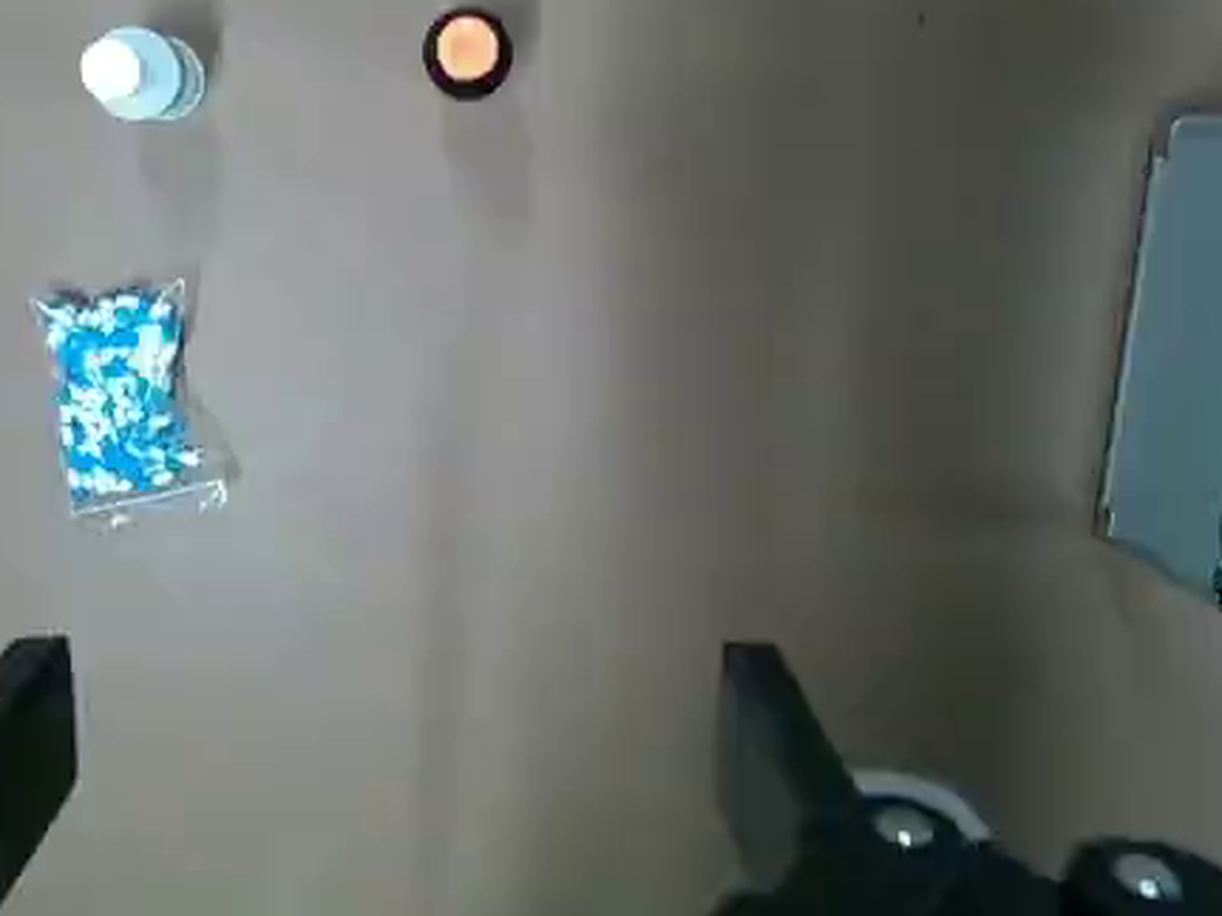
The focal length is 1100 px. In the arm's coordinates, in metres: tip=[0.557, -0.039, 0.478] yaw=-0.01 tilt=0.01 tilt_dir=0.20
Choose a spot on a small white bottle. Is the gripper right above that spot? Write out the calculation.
Small white bottle: pixel (146, 75)
Going straight down, the gripper lands at: (449, 287)
Gap right in the picture ≈ -0.144 m
Gap up in the picture ≈ 0.115 m
Picture right, in the arm's axes = (cos(yaw), sin(yaw)) = (cos(-0.01), sin(-0.01)) = (1.000, -0.010)
Picture up, in the arm's axes = (-sin(yaw), cos(yaw)) = (0.010, 1.000)
Move = gap right * picture right + gap up * picture up = -0.144 * (1.000, -0.010) + 0.115 * (0.010, 1.000) = (-0.143, 0.116) m
Goal = tip + move = (0.557, -0.039) + (-0.143, 0.116) = (0.414, 0.077) m
Length of the move = sqrt((-0.143)^2 + 0.116^2) = 0.184 m
Lined up (within 0.02 m)? 0.184 >= 0.02, so no
